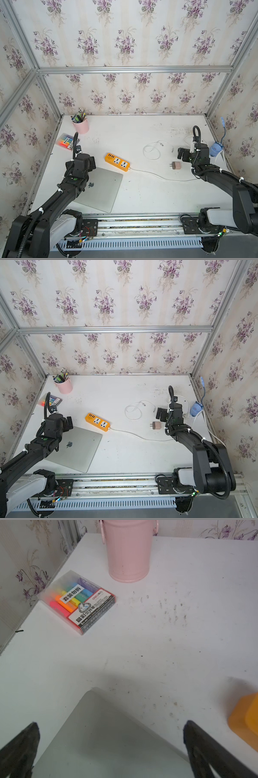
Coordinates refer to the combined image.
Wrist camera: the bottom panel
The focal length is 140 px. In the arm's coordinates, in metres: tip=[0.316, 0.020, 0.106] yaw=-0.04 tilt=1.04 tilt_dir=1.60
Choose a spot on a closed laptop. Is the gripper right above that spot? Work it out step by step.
Closed laptop: at (104, 739)
Spot straight below the gripper: (122, 736)
Error right in the picture ≈ -0.023 m
Error up in the picture ≈ -0.002 m
Picture right, in the arm's axes = (cos(yaw), sin(yaw)) = (cos(-0.04), sin(-0.04)) = (0.999, -0.040)
Picture up, in the arm's axes = (-sin(yaw), cos(yaw)) = (0.040, 0.999)
Move = error right × picture right + error up × picture up = -0.023 × (0.999, -0.040) + (-0.002) × (0.040, 0.999) = (-0.023, -0.001) m
Goal = tip + move = (0.316, 0.020) + (-0.023, -0.001) = (0.293, 0.019) m
Distance to move = √((-0.023)² + (-0.001)²) = 0.023 m
Lined up (within 0.02 m)? 0.023 ≥ 0.02, so no
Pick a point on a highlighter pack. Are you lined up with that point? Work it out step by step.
Highlighter pack: at (80, 602)
Spot straight below the gripper: (122, 736)
Error right in the picture ≈ -0.077 m
Error up in the picture ≈ 0.220 m
Picture right, in the arm's axes = (cos(yaw), sin(yaw)) = (cos(-0.04), sin(-0.04)) = (0.999, -0.040)
Picture up, in the arm's axes = (-sin(yaw), cos(yaw)) = (0.040, 0.999)
Move = error right × picture right + error up × picture up = -0.077 × (0.999, -0.040) + 0.220 × (0.040, 0.999) = (-0.068, 0.223) m
Goal = tip + move = (0.316, 0.020) + (-0.068, 0.223) = (0.248, 0.243) m
Distance to move = √((-0.068)² + 0.223²) = 0.233 m
Lined up (within 0.02 m)? 0.233 ≥ 0.02, so no
